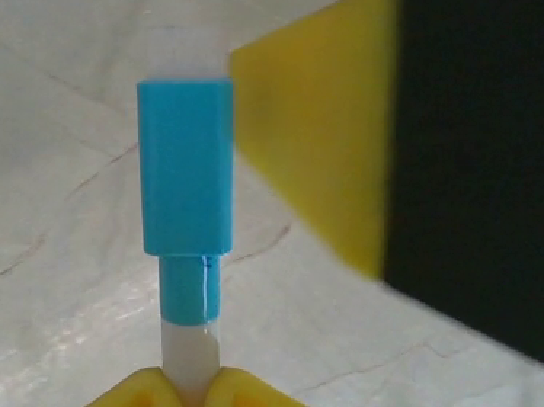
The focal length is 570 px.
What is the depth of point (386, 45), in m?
0.06
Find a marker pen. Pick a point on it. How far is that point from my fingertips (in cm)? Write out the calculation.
Where the fingertips would meet: at (194, 406), depth ≈ 9.3 cm
Marker pen: at (186, 351), depth ≈ 8.4 cm
Ahead = object depth − fingertip depth = 8.4 − 9.3 = -0.9 cm
Right of the fingertips ≈ -0.1 cm
Down from the fingertips ≈ -1.2 cm
Distance = √(ahead² + right² + down²) = √((-0.9)² + (-0.1)² + (-1.2)²) = 1.5 cm
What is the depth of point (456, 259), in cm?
6.3
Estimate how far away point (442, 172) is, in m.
0.06
